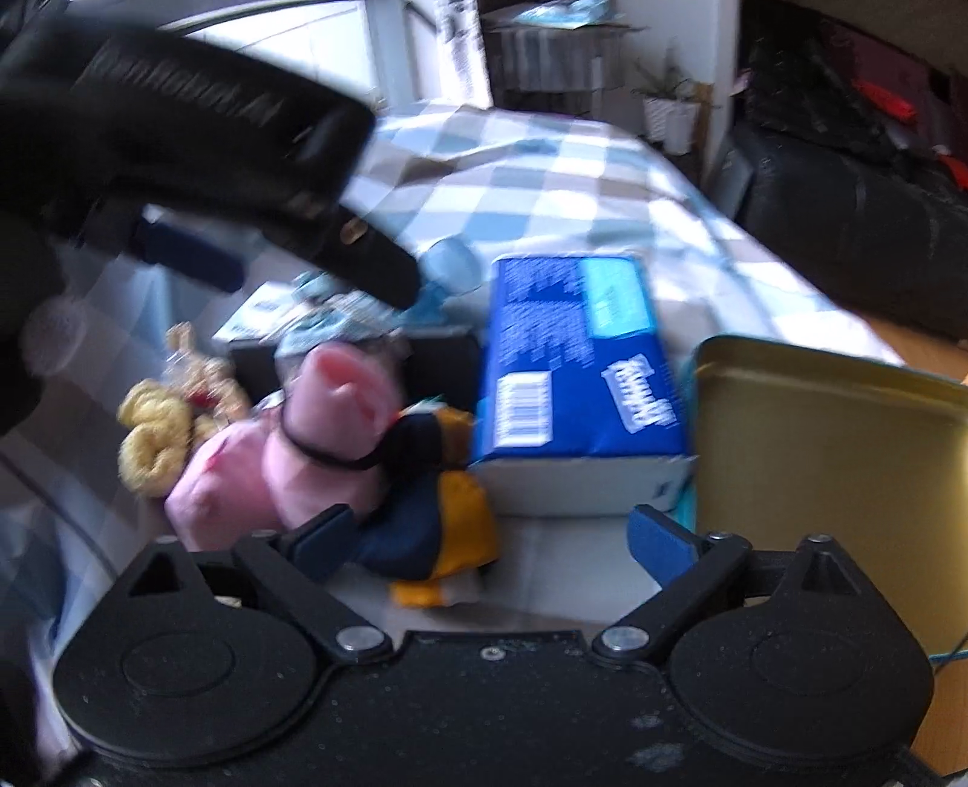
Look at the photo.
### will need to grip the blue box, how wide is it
About 3.5 in

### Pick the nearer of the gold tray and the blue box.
The blue box

